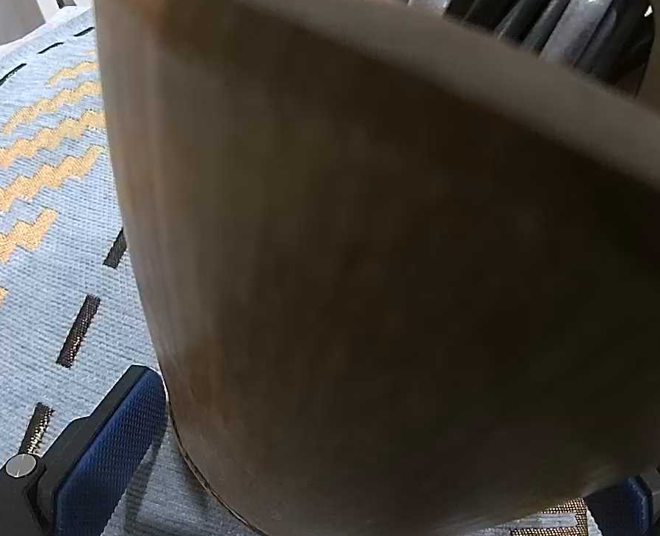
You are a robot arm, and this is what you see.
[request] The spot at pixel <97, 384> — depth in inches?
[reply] ~5 inches
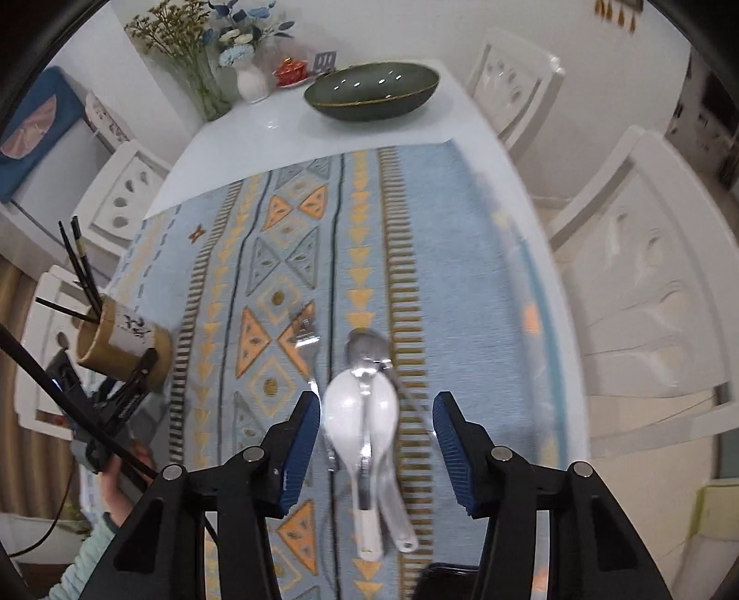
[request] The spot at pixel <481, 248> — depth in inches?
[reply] ~11 inches
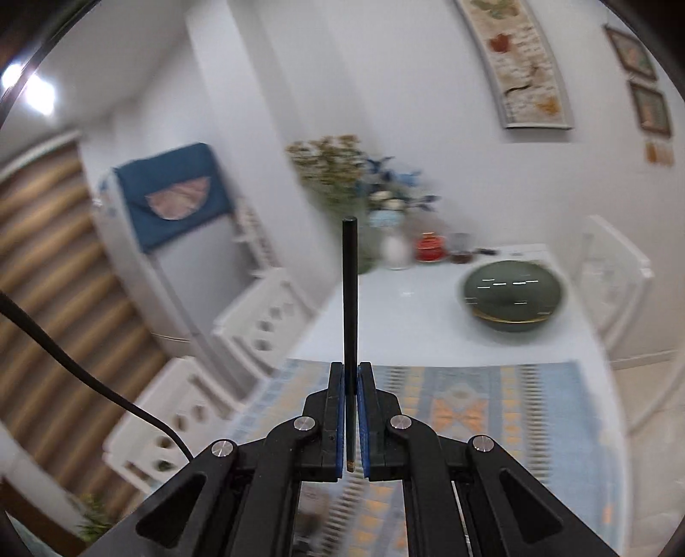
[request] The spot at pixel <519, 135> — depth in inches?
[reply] ~23 inches
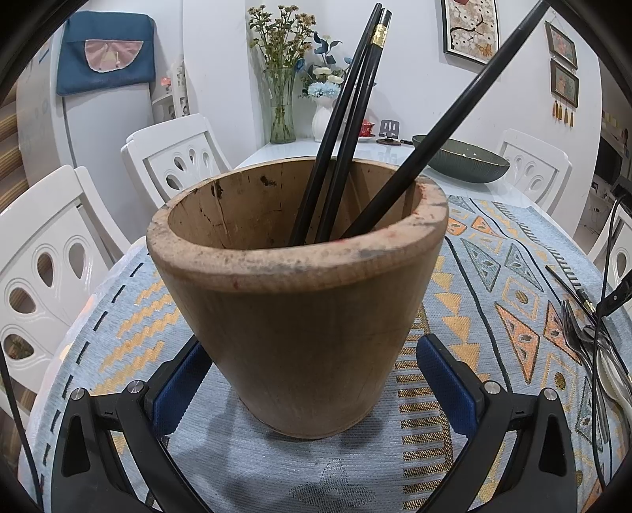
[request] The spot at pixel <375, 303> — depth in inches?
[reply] ~2 inches
